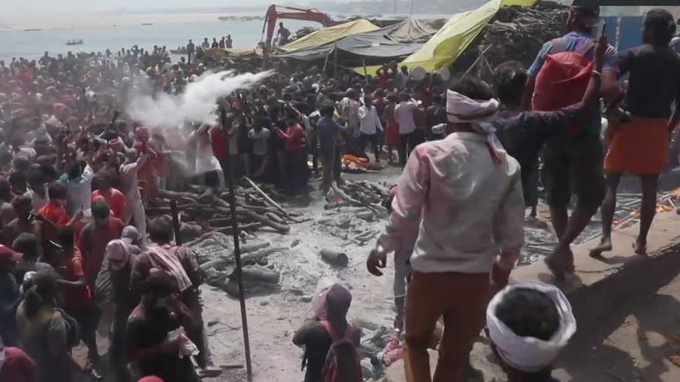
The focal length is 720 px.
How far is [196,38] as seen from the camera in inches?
3065

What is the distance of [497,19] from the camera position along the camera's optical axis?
20.3 m

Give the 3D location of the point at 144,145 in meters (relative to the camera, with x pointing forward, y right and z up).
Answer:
(8.74, -2.40, 0.56)

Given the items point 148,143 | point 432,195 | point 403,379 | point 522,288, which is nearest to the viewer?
point 522,288

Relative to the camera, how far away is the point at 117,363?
6.09 metres

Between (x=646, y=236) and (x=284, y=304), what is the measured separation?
4447 millimetres

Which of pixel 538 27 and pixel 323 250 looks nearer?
pixel 323 250

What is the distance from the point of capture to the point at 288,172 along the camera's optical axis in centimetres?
1270

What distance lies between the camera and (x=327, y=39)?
91.6ft

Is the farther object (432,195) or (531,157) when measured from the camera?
(531,157)

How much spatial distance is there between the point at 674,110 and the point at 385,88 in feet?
49.3

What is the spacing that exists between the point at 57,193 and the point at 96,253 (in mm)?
682

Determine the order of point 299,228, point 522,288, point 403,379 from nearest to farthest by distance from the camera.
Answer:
point 522,288, point 403,379, point 299,228

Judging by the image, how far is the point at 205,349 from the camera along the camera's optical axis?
660 cm

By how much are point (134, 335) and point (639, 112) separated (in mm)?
3534

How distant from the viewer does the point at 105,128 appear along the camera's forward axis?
11781 millimetres

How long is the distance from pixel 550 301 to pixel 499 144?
1192 mm

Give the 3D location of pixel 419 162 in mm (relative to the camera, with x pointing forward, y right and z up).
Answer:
(3102, 339, 121)

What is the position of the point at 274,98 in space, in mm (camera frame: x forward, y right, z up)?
(14778, -1359, 1902)

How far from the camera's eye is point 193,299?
19.3ft

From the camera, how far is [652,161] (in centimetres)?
482

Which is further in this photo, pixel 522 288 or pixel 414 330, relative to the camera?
pixel 414 330

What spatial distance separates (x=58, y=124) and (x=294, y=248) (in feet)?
18.2
